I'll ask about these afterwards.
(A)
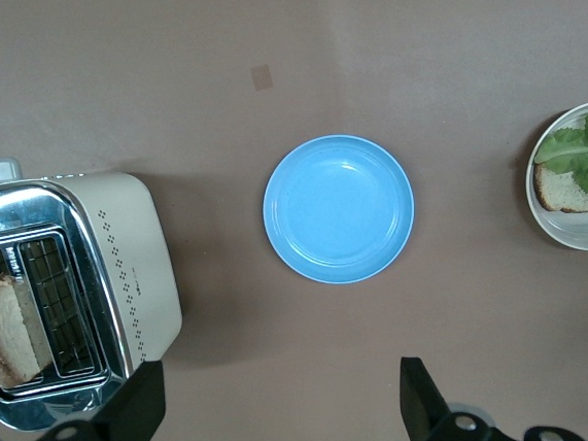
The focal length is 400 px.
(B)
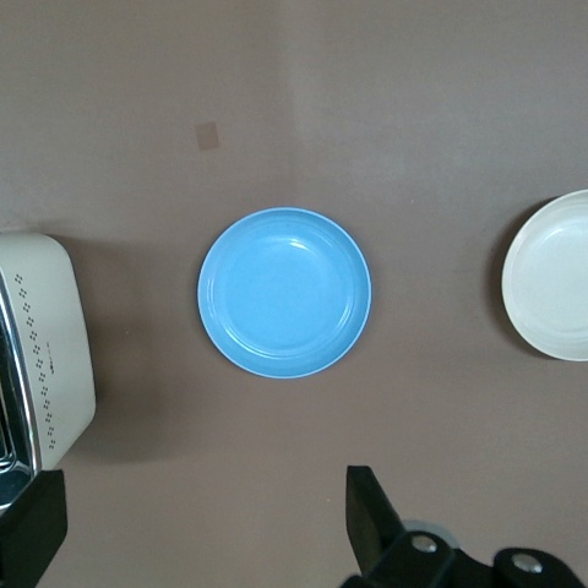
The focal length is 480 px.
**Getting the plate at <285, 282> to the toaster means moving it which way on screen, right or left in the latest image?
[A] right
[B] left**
B

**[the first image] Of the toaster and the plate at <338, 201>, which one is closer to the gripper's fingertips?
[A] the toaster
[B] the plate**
A

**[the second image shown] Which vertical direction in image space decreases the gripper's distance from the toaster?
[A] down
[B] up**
B

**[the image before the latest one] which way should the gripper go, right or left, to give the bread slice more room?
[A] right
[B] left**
A

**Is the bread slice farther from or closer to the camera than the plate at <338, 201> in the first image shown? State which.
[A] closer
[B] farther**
A

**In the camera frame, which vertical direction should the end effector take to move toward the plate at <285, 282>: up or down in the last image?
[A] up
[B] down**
A

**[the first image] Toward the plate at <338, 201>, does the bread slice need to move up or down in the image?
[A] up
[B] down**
A

